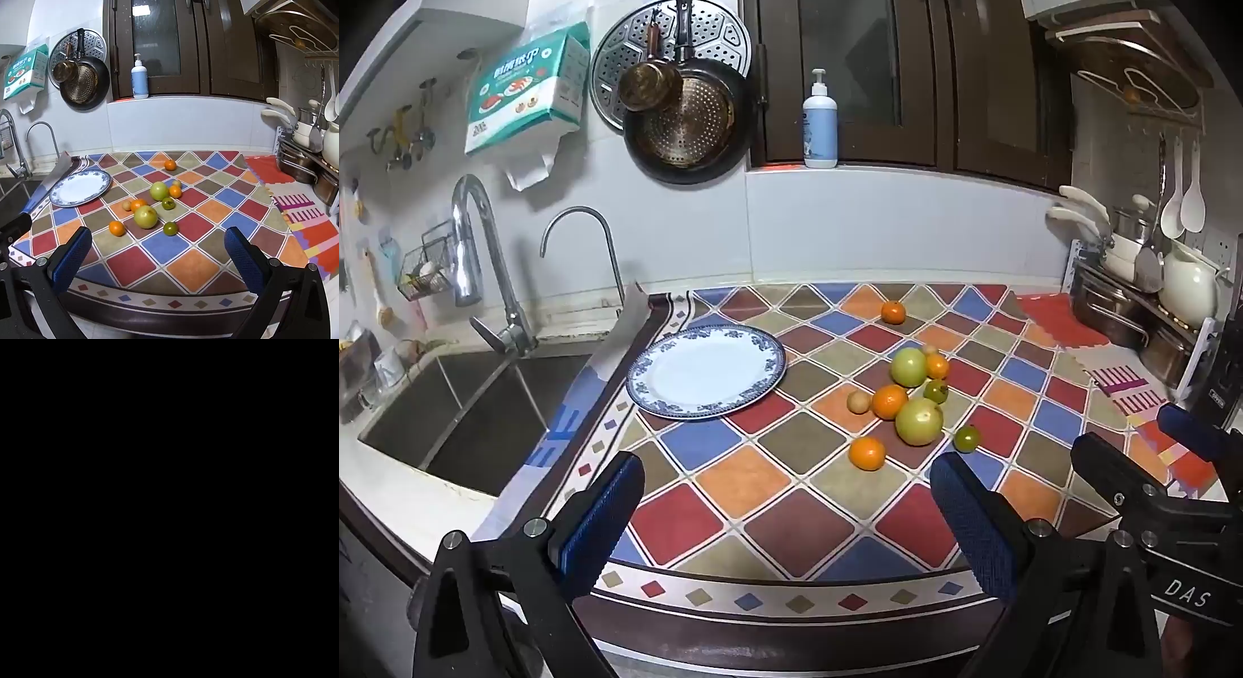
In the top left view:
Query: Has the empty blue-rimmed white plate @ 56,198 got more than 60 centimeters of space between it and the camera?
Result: Nope
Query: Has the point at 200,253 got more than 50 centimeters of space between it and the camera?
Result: Nope
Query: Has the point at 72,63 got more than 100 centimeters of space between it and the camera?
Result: Nope
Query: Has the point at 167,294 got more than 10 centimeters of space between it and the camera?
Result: Yep
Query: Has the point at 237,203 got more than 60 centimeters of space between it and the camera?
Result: Nope
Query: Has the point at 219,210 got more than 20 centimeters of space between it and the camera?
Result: Yep
